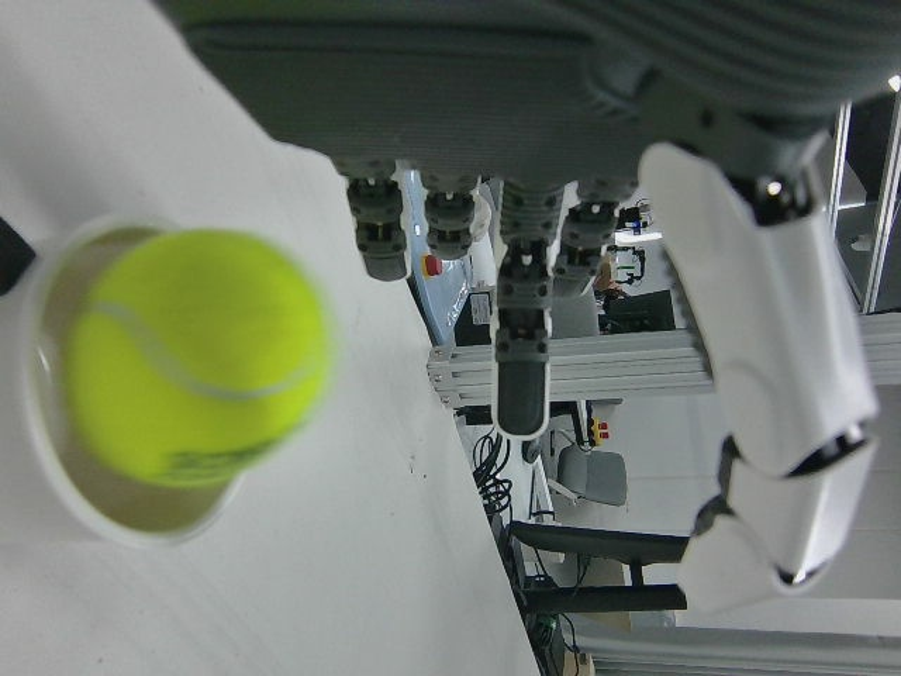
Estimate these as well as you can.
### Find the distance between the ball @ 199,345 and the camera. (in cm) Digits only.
16.8

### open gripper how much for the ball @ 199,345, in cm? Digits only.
7.6

